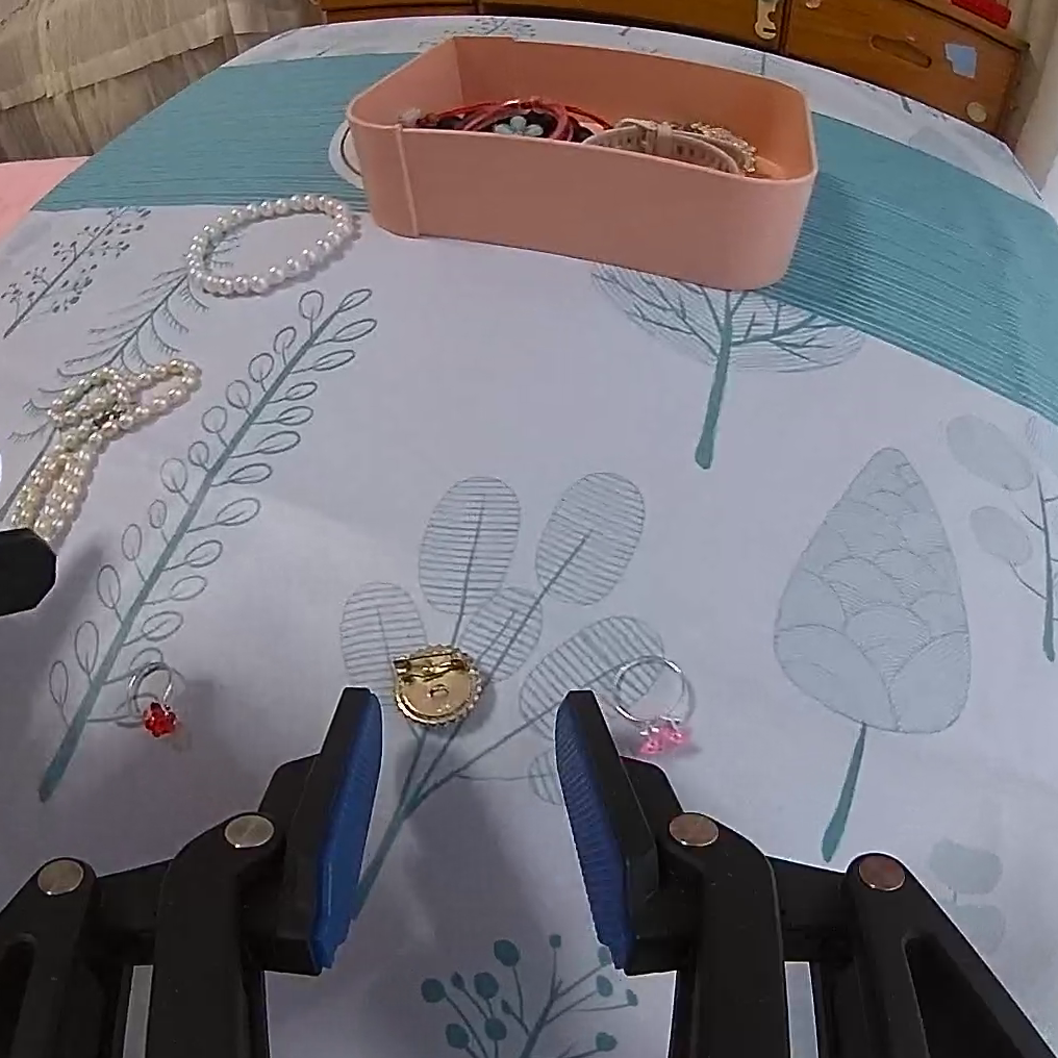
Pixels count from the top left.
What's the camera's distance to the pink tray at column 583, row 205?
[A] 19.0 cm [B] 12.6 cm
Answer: [A]
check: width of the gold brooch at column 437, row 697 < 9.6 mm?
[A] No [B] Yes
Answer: [A]
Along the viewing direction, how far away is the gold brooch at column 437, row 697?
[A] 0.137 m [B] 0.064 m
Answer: [A]
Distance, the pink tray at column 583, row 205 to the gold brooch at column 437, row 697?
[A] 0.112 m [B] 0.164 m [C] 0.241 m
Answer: [B]
